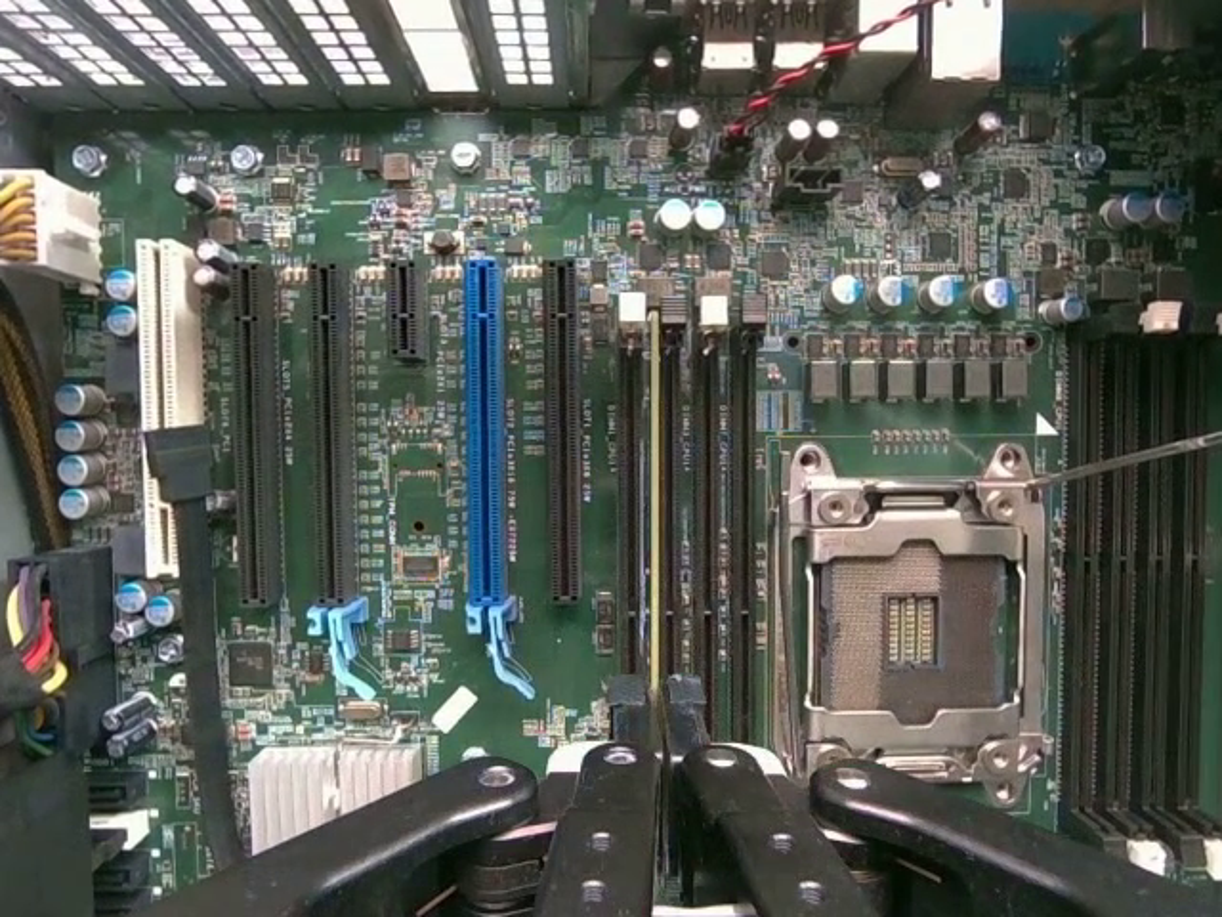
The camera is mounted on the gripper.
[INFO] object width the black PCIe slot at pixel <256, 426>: 0.012 m
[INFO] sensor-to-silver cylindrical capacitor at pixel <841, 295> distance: 0.199 m
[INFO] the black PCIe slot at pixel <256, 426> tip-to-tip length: 0.090 m
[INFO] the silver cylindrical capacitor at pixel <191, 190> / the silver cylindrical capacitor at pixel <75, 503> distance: 0.088 m
